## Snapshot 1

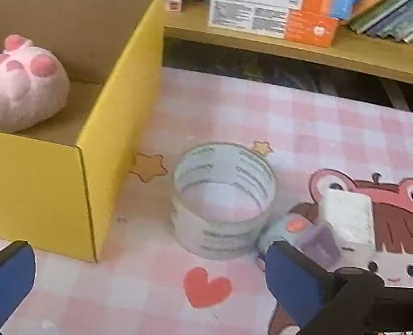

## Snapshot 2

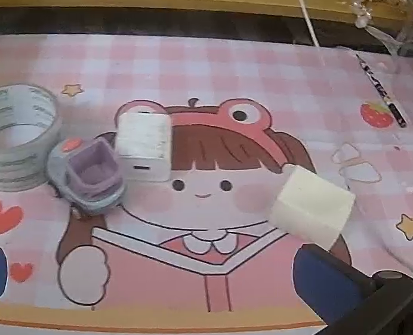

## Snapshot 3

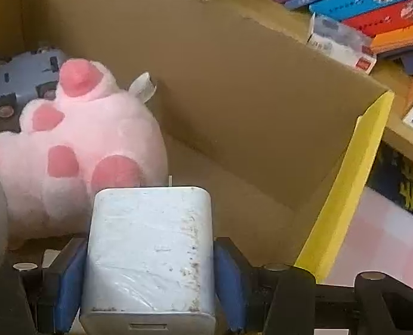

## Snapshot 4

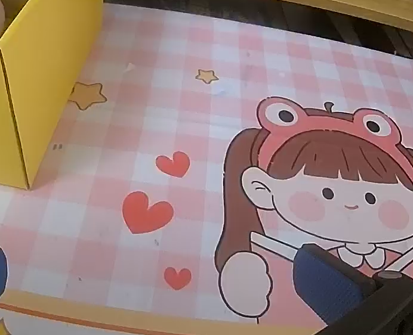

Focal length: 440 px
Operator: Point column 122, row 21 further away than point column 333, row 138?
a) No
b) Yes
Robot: b
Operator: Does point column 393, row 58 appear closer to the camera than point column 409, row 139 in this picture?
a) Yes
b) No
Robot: b
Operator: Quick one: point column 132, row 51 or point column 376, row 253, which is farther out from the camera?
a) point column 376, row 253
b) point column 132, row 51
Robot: b
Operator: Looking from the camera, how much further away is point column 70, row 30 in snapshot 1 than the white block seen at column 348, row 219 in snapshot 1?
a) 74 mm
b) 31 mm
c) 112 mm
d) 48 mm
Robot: a
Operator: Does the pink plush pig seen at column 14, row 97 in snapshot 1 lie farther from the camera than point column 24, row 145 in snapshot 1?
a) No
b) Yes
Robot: b
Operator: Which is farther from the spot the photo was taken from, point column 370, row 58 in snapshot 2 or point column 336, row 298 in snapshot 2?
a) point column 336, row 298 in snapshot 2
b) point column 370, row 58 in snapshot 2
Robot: b
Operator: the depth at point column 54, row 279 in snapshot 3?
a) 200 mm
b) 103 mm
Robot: b
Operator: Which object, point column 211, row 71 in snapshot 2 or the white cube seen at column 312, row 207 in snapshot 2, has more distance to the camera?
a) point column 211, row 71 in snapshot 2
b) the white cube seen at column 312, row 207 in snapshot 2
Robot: a
